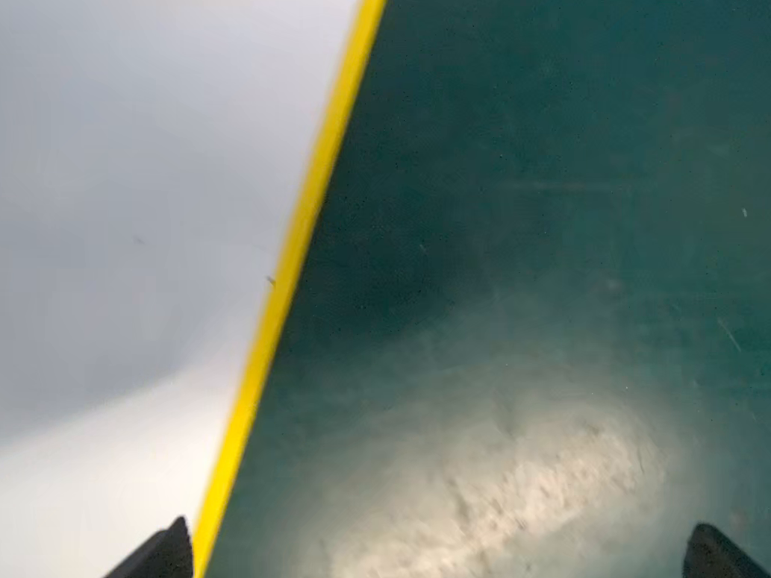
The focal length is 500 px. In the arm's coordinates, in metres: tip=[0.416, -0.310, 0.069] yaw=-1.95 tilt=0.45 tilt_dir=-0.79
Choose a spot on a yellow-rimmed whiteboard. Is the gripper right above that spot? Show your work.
Yellow-rimmed whiteboard: pixel (22, 156)
Going straight down, the gripper lands at: (401, 407)
Gap right in the picture ≈ -0.095 m
Gap up in the picture ≈ 0.068 m
Picture right, in the arm's axes = (cos(yaw), sin(yaw)) = (cos(-1.95), sin(-1.95)) = (-0.370, -0.929)
Picture up, in the arm's axes = (-sin(yaw), cos(yaw)) = (0.929, -0.370)
Move = gap right × picture right + gap up × picture up = -0.095 × (-0.370, -0.929) + 0.068 × (0.929, -0.370) = (0.098, 0.063) m
New position = tip + move = (0.416, -0.310) + (0.098, 0.063) = (0.514, -0.247) m
Distance to move = √(0.098² + 0.063²) = 0.117 m
Lined up (within 0.02 m)? 0.117 ≥ 0.02, so no
